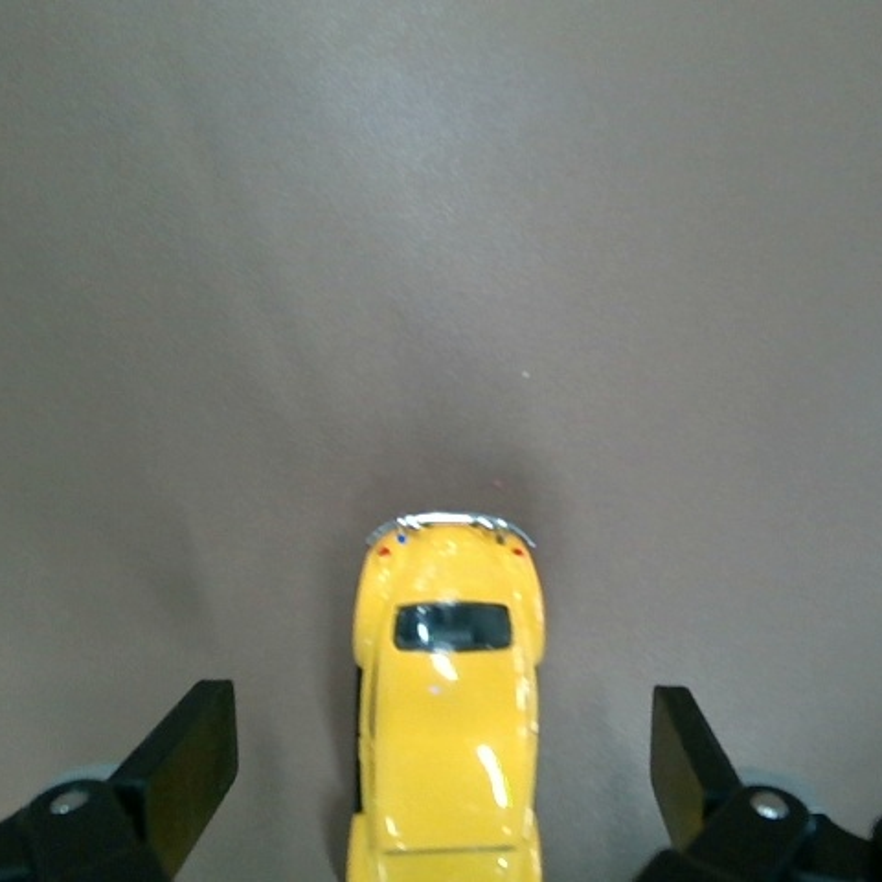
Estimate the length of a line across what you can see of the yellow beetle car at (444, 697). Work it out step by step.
Actual span ≈ 4.2 cm
Edge pixels: (359, 696), (538, 699)
Span in pixels = √((538 - 359)² + (699 - 696)²) = 179 px
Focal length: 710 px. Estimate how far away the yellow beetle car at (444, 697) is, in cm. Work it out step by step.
Depth = focal length × actual span / span in pixels = 710 × 4.2 / 179 = 16.7 cm
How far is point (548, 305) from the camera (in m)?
0.189
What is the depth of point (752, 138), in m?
0.196
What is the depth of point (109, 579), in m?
0.176
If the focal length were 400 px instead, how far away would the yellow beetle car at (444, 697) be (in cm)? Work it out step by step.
Depth = focal length × actual span / span in pixels = 400 × 4.2 / 179 = 9.4 cm
